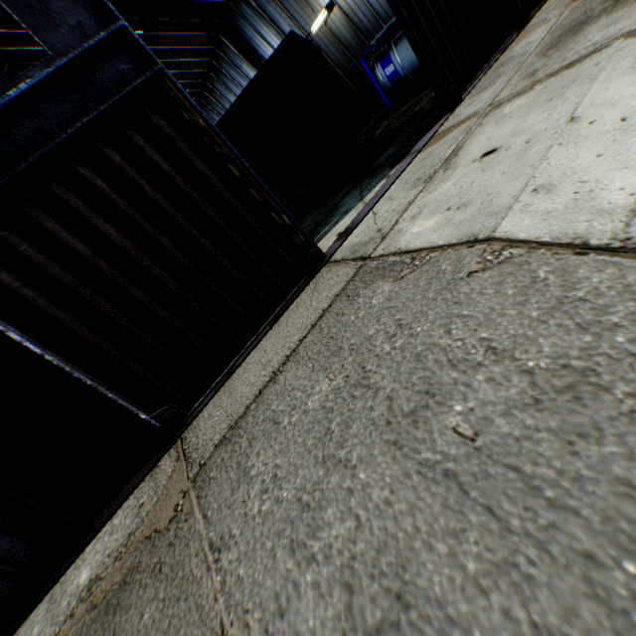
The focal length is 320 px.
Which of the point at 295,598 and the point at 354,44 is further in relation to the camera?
the point at 354,44

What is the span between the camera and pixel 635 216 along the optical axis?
2920mm

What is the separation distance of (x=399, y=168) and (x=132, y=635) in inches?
362

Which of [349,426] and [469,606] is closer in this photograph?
[469,606]

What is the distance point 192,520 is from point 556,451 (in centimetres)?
374

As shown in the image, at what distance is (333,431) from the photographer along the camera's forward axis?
314cm

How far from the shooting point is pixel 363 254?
5785 millimetres

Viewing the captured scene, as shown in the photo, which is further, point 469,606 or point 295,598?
point 295,598

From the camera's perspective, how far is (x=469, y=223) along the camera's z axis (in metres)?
4.10

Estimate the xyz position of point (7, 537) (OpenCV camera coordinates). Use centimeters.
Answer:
(-479, 338, 490)

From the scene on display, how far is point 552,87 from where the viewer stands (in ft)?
17.3

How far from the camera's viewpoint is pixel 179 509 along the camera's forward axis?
4.05 meters

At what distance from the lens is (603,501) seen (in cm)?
180

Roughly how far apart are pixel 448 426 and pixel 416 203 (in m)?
4.45

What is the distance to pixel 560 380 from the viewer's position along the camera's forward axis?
239 centimetres

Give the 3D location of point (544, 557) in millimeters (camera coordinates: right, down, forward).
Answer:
(1269, 1347, 1785)

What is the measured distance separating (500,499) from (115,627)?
4.06 meters

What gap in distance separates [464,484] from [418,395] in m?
0.78

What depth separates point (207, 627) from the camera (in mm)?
2559

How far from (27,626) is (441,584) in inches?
249

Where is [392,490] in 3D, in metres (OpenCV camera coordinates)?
(0.57, 1.32, 2.43)

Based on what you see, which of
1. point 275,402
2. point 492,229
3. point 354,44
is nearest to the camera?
point 492,229

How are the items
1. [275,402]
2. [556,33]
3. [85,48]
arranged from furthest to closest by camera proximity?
[556,33] > [85,48] > [275,402]
